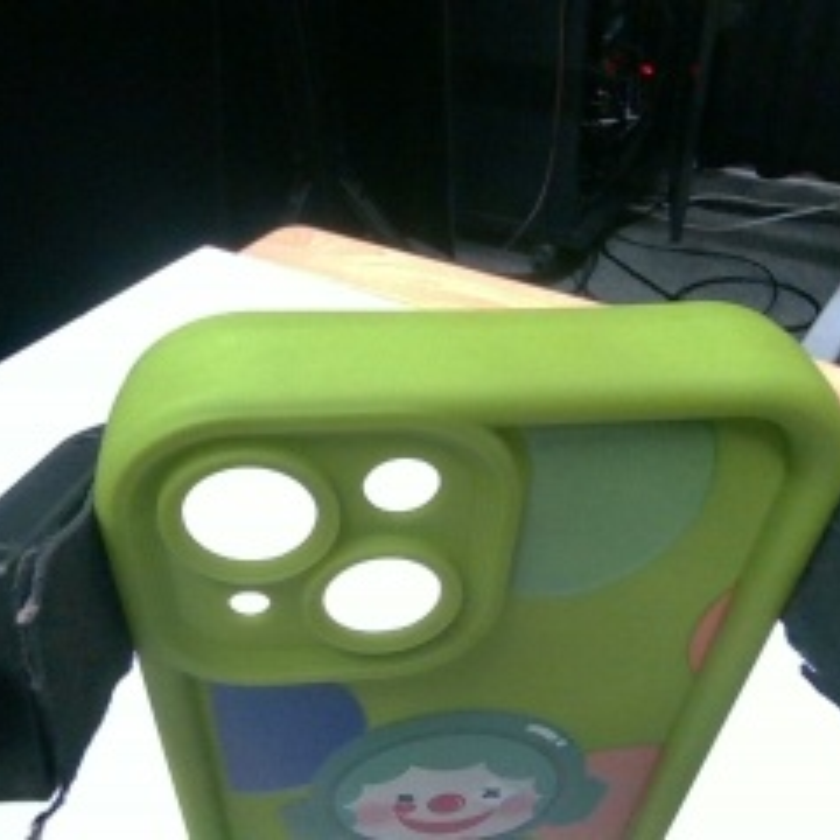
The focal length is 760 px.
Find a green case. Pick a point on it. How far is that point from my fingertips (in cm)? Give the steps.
Where the fingertips would meet: at (440, 462), depth ~ 11.2 cm
Green case: at (460, 516), depth ~ 7.4 cm
Ahead = object depth - fingertip depth = 7.4 - 11.2 = -3.8 cm
Right of the fingertips ~ -0.1 cm
Down from the fingertips ~ 0.3 cm
Distance = sqrt(ahead**2 + right**2 + down**2) = sqrt((-3.8)**2 + (-0.1)**2 + 0.3**2) = 3.8 cm
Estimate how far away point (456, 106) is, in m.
1.564
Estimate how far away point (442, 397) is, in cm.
6.6
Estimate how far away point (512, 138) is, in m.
1.564
